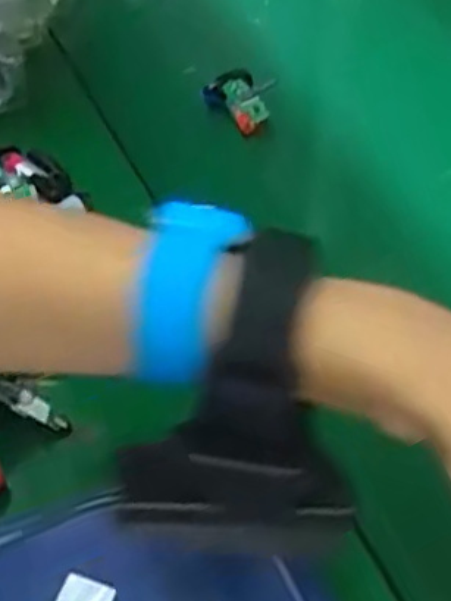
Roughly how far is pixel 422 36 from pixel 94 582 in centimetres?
83.7

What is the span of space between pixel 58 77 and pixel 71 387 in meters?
0.285

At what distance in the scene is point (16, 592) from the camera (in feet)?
1.050

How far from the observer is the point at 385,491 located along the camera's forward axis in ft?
0.981

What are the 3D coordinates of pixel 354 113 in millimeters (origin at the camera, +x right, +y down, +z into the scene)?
(156, -225, 1068)

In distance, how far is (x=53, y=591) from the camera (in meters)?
0.324

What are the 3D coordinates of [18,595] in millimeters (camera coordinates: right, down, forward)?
(-78, 112, 320)

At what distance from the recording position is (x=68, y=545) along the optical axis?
32.5cm

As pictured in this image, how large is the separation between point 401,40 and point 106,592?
84.5cm

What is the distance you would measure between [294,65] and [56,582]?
835mm

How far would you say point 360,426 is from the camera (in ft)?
0.960

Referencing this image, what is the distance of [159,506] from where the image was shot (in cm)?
24.6

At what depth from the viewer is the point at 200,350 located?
24.2cm

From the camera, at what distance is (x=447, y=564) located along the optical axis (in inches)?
11.98

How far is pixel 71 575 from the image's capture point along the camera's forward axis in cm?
32.6

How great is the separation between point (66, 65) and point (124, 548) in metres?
0.400

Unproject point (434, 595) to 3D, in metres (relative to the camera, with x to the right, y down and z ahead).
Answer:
(0.073, 0.104, 0.303)
